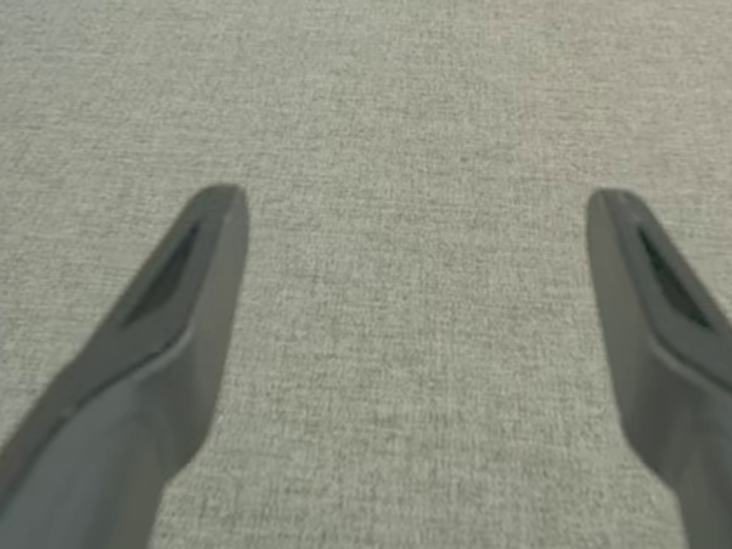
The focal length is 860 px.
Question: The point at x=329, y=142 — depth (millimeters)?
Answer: 244

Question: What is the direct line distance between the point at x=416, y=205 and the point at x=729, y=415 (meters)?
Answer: 0.156

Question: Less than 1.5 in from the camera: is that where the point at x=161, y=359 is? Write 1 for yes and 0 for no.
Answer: 0

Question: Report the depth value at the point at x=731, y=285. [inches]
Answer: 8.2

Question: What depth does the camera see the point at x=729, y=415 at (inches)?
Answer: 2.9

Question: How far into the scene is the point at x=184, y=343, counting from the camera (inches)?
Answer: 3.2

